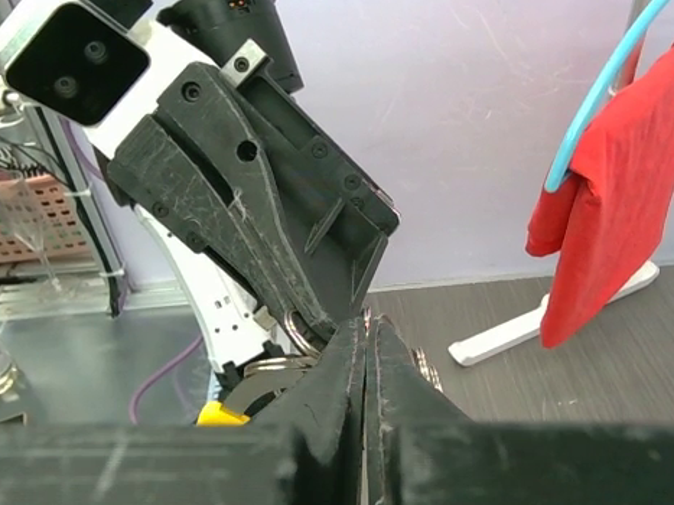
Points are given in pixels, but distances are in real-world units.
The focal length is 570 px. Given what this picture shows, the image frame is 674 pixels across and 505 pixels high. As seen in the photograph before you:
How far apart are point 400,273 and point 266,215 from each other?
2.494 ft

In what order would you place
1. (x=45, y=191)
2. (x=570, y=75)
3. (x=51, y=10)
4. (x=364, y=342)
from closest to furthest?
(x=364, y=342), (x=51, y=10), (x=570, y=75), (x=45, y=191)

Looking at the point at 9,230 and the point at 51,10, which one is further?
the point at 9,230

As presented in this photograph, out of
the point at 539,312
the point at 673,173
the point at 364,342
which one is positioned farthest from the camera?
the point at 539,312

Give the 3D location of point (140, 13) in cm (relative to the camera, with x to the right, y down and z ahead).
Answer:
(-7.6, -9.2, 22.5)

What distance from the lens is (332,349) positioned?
12.0 cm

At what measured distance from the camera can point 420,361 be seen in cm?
76.3

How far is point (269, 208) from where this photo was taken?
0.625 feet

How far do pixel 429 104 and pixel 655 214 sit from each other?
1.054ft

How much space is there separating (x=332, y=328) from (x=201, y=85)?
10.6 centimetres

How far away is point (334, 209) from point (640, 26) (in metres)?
0.37

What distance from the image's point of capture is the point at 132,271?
92.5 centimetres

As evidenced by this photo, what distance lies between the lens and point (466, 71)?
744 mm

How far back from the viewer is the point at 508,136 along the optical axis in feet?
2.63

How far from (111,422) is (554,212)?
0.60 metres

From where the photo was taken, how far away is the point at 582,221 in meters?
0.49

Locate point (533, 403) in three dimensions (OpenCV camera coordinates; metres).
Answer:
(0.250, 0.192, 0.701)

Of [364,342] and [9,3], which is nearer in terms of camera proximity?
[364,342]

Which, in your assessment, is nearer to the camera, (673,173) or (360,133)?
(673,173)

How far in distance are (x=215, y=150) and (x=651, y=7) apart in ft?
1.38

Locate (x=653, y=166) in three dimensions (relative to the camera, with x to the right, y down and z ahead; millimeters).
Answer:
(324, -88, 560)

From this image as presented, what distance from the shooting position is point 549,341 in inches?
23.77

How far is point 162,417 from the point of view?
2.429ft
